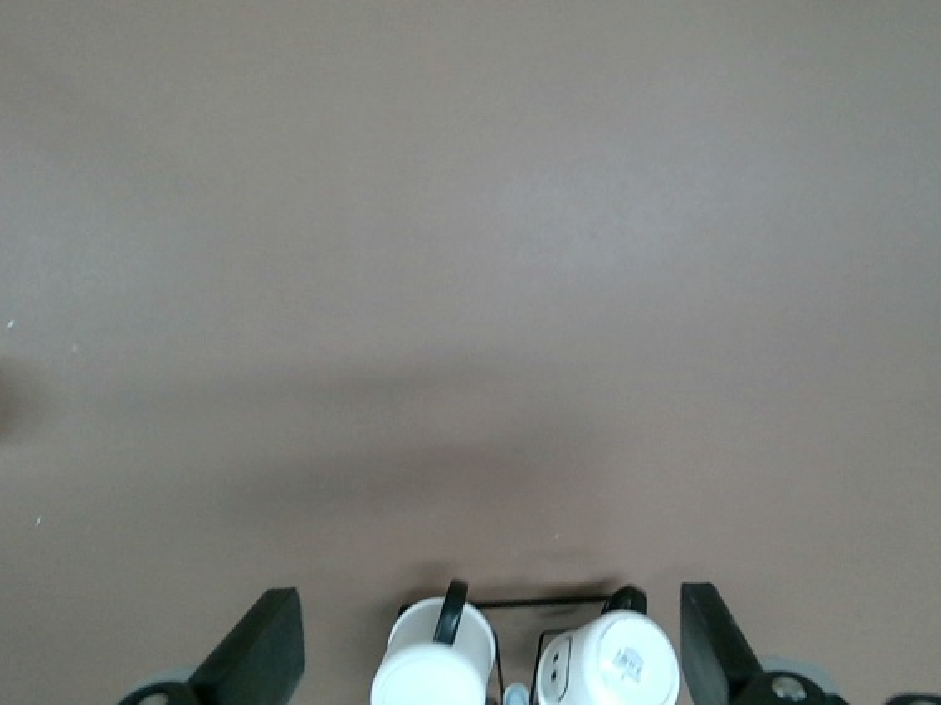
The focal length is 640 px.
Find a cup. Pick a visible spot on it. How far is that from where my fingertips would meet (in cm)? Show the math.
Where the fingertips would meet: pixel (492, 596), depth: about 16.4 cm
Cup: pixel (429, 684), depth: about 48.7 cm
Ahead = object depth - fingertip depth = 48.7 - 16.4 = 32.3 cm
Right of the fingertips: about -7.0 cm
Down from the fingertips: about 18.6 cm
Straight-line distance = sqrt(ahead^2 + right^2 + down^2) = sqrt(32.3^2 + (-7.0)^2 + 18.6^2) = 37.9 cm
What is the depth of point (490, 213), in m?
0.589
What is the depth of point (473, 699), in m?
0.494
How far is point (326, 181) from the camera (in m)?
0.580
